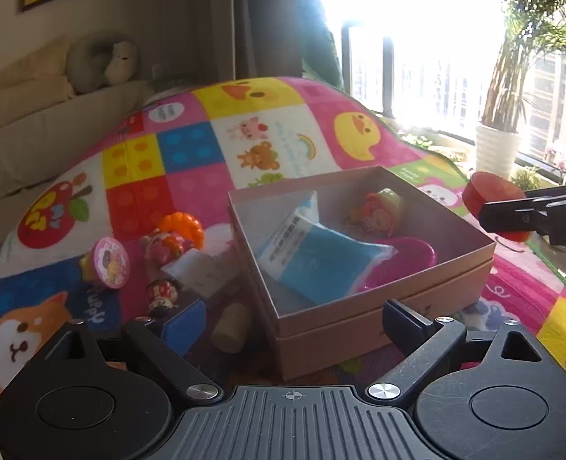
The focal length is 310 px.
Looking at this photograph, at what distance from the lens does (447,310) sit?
0.762 ft

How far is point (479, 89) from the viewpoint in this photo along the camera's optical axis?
1717 millimetres

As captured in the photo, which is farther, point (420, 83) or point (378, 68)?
point (378, 68)

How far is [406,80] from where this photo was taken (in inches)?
94.20

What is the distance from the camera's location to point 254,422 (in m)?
0.052

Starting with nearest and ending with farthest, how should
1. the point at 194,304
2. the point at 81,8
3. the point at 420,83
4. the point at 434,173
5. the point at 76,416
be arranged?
the point at 76,416 → the point at 194,304 → the point at 434,173 → the point at 81,8 → the point at 420,83

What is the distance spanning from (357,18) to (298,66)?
218.9 cm

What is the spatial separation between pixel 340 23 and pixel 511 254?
3.335 m

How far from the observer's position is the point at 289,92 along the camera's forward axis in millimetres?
603

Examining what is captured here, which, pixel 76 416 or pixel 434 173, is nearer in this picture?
pixel 76 416

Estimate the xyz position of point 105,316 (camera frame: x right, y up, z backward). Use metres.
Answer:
(-0.181, -0.088, -0.269)

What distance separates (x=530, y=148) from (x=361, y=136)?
1.744 meters

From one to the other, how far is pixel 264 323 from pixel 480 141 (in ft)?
5.831

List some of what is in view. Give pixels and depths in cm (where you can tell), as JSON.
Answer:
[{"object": "blue cotton pad packet", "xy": [316, 258]}, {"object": "pink cardboard box", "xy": [378, 322]}, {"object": "play mat", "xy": [193, 186], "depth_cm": 45.6}]

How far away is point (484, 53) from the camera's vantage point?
5.000 feet

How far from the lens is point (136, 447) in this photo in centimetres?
4.2

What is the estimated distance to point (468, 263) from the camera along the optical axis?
0.212 m

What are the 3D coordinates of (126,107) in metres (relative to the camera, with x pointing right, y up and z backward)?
(-0.579, 0.448, -0.973)
